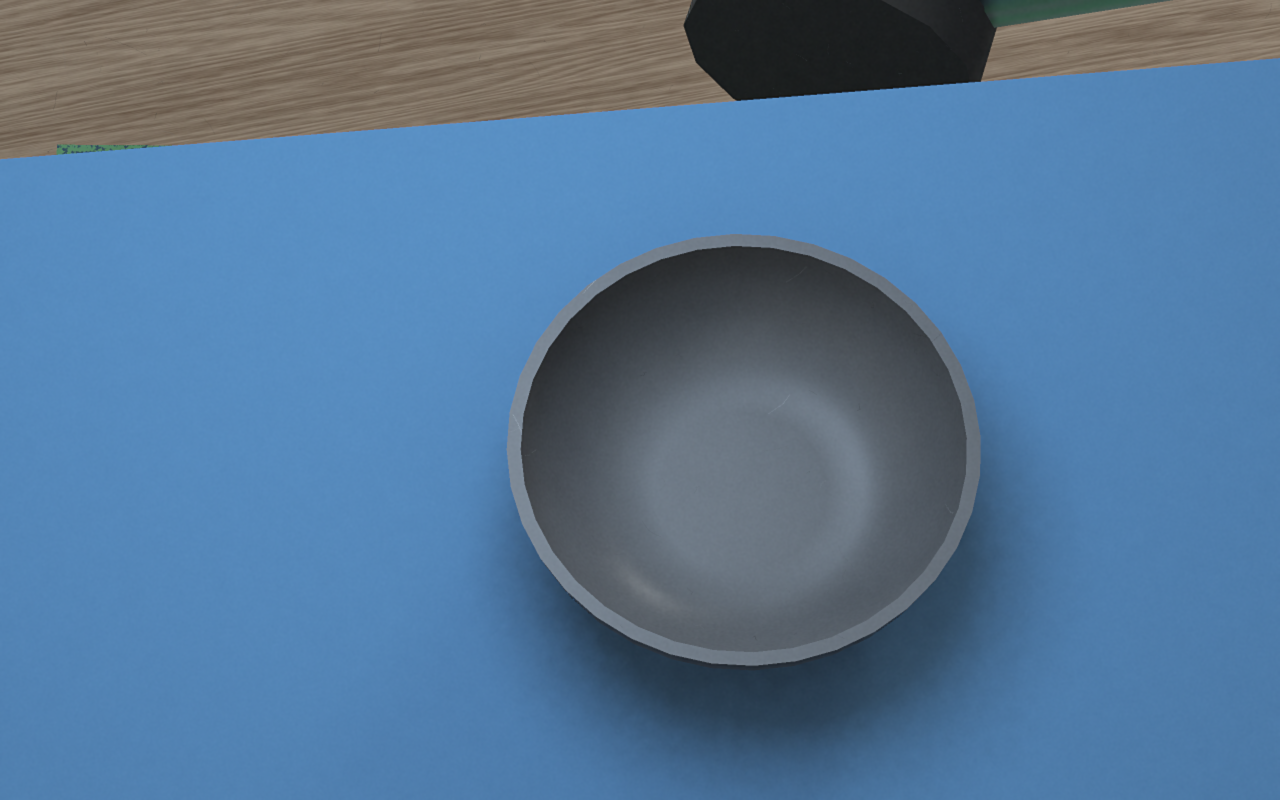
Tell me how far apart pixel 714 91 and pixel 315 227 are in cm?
143.5

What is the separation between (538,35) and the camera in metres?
2.246

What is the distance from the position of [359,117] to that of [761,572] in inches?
58.39

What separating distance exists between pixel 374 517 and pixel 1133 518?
0.168 metres

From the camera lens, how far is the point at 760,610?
0.762 metres

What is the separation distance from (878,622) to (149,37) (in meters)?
1.577

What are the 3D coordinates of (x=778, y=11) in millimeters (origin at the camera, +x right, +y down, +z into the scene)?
(45, -126, 1139)

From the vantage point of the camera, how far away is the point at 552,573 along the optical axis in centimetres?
74.0

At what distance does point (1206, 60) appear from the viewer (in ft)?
7.347

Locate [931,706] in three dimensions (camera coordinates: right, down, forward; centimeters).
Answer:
(6.3, 6.6, 75.8)

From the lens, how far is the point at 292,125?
7.274 ft

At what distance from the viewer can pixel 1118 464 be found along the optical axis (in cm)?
78.3

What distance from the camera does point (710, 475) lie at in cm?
77.7

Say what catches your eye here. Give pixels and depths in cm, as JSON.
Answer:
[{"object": "bowl", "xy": [743, 451], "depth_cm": 77.9}]

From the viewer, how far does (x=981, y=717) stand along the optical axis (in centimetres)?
75.7
